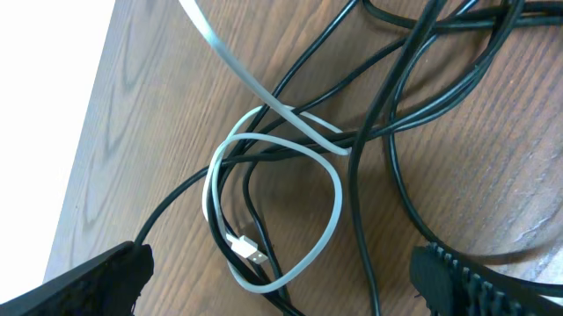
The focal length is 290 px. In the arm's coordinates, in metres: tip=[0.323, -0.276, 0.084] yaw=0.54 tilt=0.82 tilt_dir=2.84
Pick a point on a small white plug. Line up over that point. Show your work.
Small white plug: at (244, 247)
Where the gripper would land: (370, 231)
Offset right in the picture ≈ -0.086 m
Offset up in the picture ≈ -0.016 m
Picture right, in the arm's axes = (cos(yaw), sin(yaw)) = (cos(0.54), sin(0.54)) = (0.858, 0.514)
Picture up, in the arm's axes = (-sin(yaw), cos(yaw)) = (-0.514, 0.858)
Move = offset right * picture right + offset up * picture up = -0.086 * (0.858, 0.514) + (-0.016) * (-0.514, 0.858) = (-0.066, -0.058) m
New position = tip + move = (0.323, -0.276) + (-0.066, -0.058) = (0.257, -0.334) m
Distance to move = sqrt((-0.066)^2 + (-0.058)^2) = 0.088 m
Already lined up (within 0.02 m)? 0.088 >= 0.02, so no
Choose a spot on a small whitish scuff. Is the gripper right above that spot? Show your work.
Small whitish scuff: at (538, 225)
Where the gripper would land: (370, 231)
Offset right in the picture ≈ 0.076 m
Offset up in the picture ≈ 0.009 m
Picture right, in the arm's axes = (cos(yaw), sin(yaw)) = (cos(0.54), sin(0.54)) = (0.858, 0.514)
Picture up, in the arm's axes = (-sin(yaw), cos(yaw)) = (-0.514, 0.858)
Move = offset right * picture right + offset up * picture up = 0.076 * (0.858, 0.514) + 0.009 * (-0.514, 0.858) = (0.061, 0.047) m
New position = tip + move = (0.323, -0.276) + (0.061, 0.047) = (0.384, -0.229) m
Distance to move = sqrt(0.061^2 + 0.047^2) = 0.077 m
Lined up (within 0.02 m)? 0.077 >= 0.02, so no
